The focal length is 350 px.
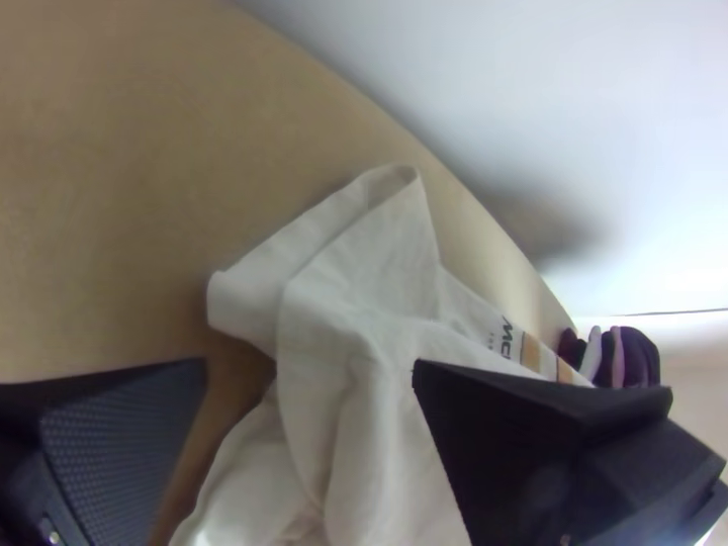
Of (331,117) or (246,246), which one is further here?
(331,117)

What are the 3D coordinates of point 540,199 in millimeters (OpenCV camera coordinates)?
(300, -121, 526)

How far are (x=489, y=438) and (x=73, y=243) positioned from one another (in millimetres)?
179

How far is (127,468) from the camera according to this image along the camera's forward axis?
0.05 meters

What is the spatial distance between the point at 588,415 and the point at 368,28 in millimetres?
377

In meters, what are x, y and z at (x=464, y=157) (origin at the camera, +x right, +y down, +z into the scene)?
(0.151, -0.168, 0.479)

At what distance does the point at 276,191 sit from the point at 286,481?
0.17 meters

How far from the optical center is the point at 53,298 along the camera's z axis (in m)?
0.11

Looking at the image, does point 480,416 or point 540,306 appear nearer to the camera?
point 480,416

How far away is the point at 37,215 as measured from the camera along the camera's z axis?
0.11m

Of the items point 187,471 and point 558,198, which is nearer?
point 187,471

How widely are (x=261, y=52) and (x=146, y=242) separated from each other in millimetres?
154

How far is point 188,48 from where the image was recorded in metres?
0.16

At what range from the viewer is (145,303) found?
14.4cm

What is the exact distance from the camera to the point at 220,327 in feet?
0.54

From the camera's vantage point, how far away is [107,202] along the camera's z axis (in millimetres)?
134

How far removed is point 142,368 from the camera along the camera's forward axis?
0.07m

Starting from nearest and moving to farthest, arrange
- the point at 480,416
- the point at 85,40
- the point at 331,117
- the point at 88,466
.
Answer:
the point at 88,466, the point at 480,416, the point at 85,40, the point at 331,117

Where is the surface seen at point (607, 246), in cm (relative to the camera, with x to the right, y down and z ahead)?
(50.2, -5.6, 58.5)

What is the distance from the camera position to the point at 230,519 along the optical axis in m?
0.14

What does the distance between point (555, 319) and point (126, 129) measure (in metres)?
0.66

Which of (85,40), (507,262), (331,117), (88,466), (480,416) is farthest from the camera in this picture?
(507,262)

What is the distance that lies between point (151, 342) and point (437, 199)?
264 mm
